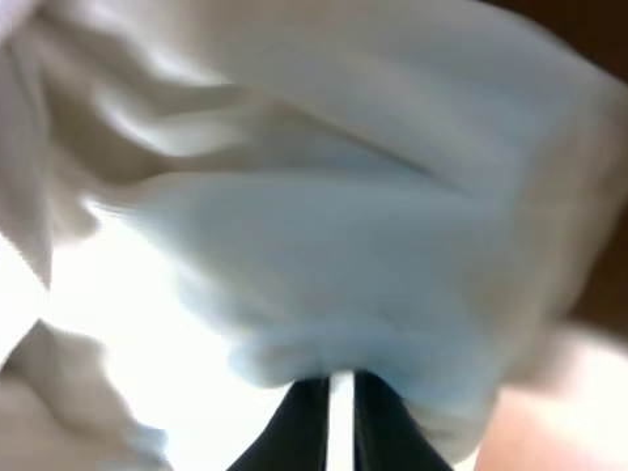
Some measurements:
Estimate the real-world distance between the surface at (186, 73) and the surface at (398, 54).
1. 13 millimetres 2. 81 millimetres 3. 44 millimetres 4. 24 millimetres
3. 44 millimetres
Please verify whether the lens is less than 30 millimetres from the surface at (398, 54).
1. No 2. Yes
1. No
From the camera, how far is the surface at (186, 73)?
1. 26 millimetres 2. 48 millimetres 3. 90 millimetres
3. 90 millimetres
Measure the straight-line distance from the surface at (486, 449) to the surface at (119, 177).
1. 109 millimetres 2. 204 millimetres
1. 109 millimetres
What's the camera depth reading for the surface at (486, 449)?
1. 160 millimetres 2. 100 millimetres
2. 100 millimetres
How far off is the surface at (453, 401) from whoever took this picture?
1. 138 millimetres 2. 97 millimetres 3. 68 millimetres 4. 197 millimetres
2. 97 millimetres
